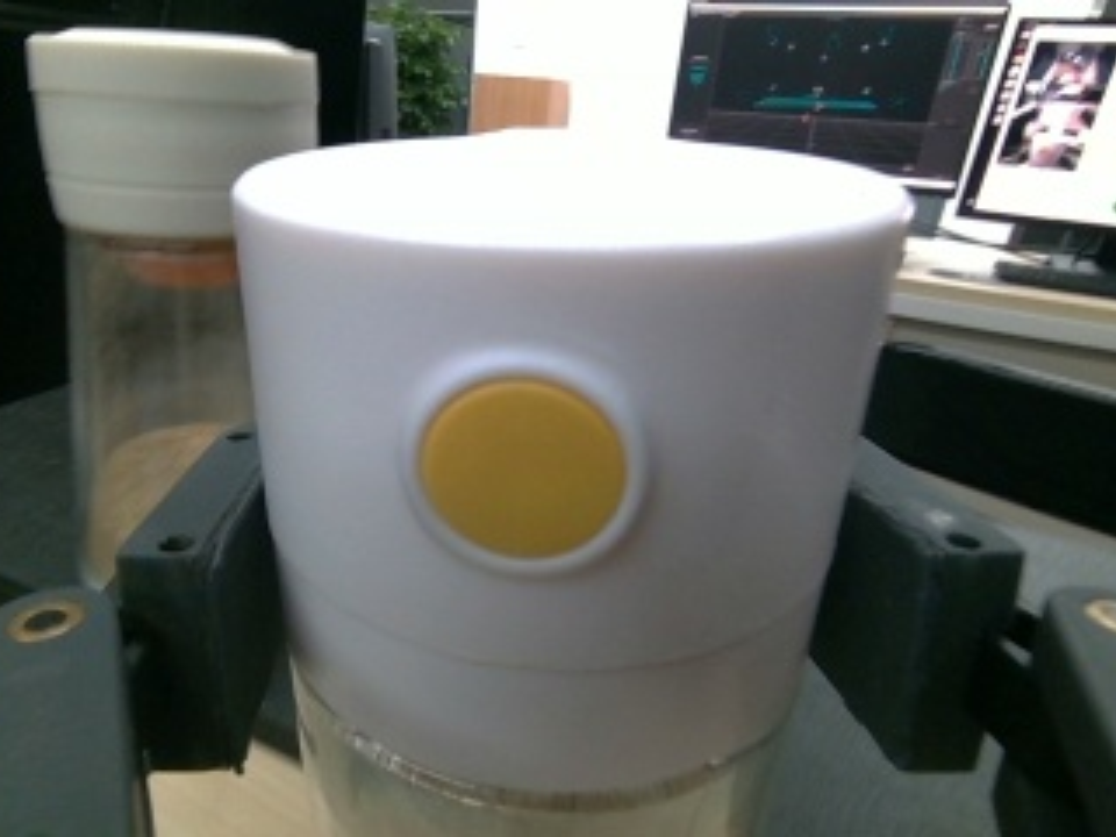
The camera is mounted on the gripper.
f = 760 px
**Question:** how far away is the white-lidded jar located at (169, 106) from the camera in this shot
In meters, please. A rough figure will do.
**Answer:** about 0.13 m

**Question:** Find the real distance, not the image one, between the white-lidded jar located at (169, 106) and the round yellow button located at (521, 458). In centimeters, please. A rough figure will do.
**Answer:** about 11 cm

